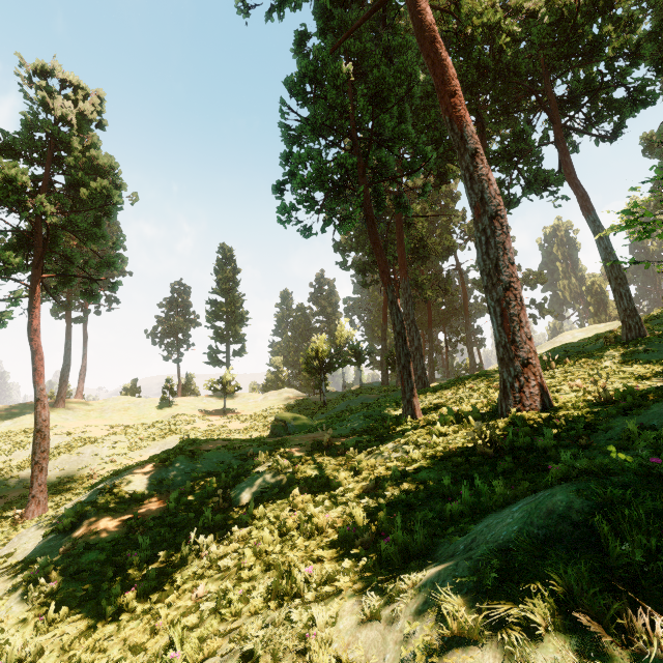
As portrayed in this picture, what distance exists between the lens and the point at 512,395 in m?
10.1

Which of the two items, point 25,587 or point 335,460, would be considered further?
point 335,460

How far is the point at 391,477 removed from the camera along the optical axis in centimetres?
813

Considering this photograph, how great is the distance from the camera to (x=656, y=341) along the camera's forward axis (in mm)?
15305

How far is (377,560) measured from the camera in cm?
448

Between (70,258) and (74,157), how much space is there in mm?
5413

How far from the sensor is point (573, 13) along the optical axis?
20734mm

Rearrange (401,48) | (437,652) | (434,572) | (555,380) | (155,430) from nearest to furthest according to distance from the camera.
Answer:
1. (437,652)
2. (434,572)
3. (555,380)
4. (401,48)
5. (155,430)

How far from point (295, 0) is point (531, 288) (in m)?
54.8

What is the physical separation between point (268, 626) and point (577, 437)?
673cm

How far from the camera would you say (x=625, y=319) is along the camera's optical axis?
57.5ft

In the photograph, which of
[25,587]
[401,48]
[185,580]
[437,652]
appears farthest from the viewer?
[401,48]

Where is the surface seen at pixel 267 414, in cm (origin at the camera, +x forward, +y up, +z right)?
(3306, -832, -635)

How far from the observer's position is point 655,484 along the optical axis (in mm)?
3004

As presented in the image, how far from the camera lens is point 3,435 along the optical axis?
26.2m

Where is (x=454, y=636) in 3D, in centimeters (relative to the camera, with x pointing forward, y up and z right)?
(250, -230, 93)

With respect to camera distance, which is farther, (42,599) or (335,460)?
(335,460)

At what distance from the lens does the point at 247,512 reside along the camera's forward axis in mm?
8633

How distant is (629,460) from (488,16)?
26.2 metres

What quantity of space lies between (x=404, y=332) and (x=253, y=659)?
11871 millimetres

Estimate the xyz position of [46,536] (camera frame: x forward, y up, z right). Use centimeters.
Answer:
(995, -614, -856)

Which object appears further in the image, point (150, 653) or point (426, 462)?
point (426, 462)

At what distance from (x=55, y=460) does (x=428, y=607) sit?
28.5 meters
